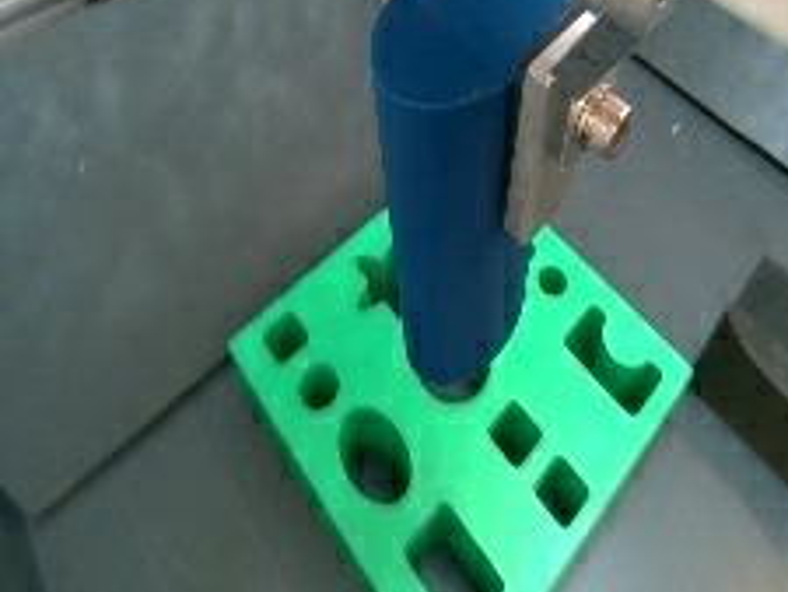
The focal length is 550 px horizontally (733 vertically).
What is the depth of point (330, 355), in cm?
37.6
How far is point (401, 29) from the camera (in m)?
0.121
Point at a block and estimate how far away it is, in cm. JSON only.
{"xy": [457, 443], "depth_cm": 34.7}
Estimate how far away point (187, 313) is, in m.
0.401
